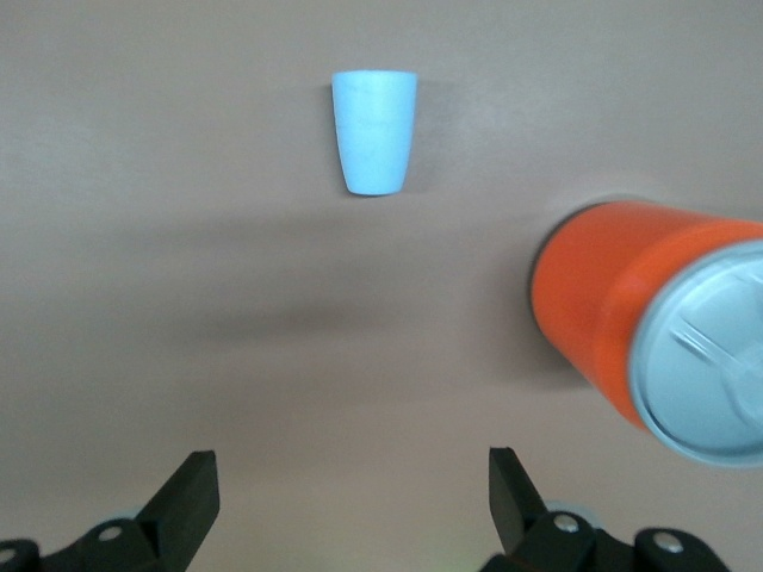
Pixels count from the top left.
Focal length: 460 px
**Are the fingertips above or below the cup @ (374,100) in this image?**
below

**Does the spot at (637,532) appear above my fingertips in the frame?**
no

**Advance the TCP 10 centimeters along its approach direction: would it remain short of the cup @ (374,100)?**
yes

